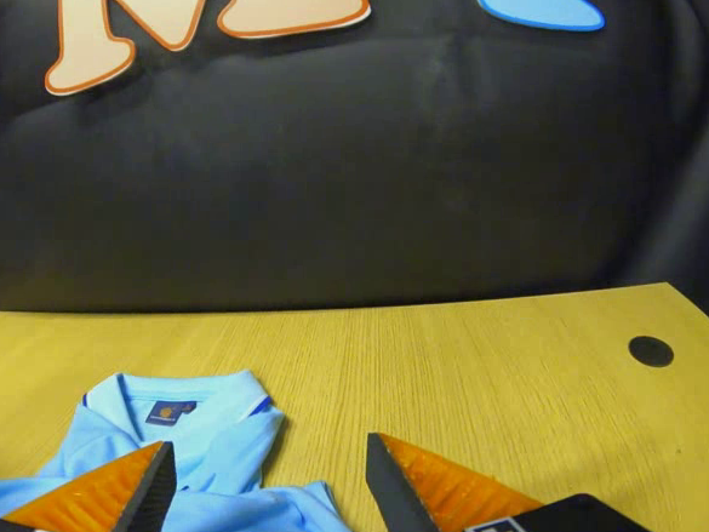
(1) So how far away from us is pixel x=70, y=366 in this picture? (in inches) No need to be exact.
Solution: 13 inches
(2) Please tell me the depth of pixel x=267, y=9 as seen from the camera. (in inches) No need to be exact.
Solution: 12 inches
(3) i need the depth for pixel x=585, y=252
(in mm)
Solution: 431 millimetres
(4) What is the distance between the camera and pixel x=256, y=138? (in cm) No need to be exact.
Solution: 35 centimetres
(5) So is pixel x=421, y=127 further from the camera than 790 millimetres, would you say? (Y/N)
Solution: N
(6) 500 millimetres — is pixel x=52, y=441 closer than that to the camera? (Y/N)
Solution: Y
